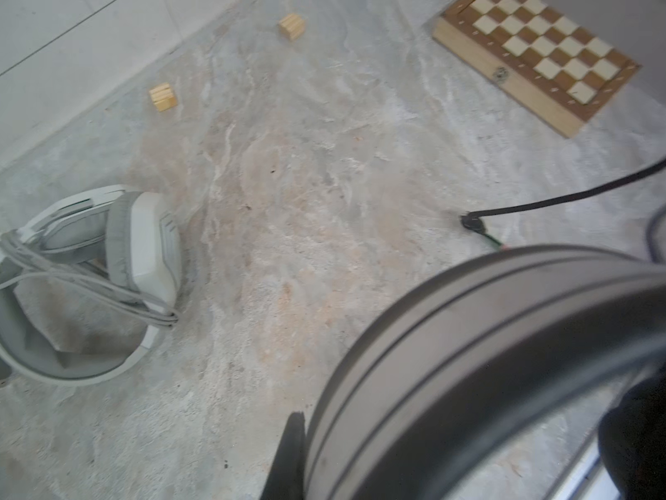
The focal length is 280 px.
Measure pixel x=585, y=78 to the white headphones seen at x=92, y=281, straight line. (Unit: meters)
distance from pixel x=585, y=78 to the white headphones seen at x=92, y=281 is roughly 0.625 meters

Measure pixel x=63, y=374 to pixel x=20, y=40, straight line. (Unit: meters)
distance from pixel x=63, y=374 to pixel x=20, y=40 is roughly 0.387 meters

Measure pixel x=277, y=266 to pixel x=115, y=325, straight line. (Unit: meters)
distance from pixel x=277, y=266 to pixel x=115, y=325 is roughly 0.203 meters

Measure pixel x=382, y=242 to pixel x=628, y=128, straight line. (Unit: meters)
distance from pixel x=382, y=242 to pixel x=628, y=128 is roughly 0.373 meters

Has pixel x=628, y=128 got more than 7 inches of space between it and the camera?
yes

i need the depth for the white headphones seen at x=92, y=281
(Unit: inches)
Measured from the camera, the white headphones seen at x=92, y=281 is 9.4 inches away.

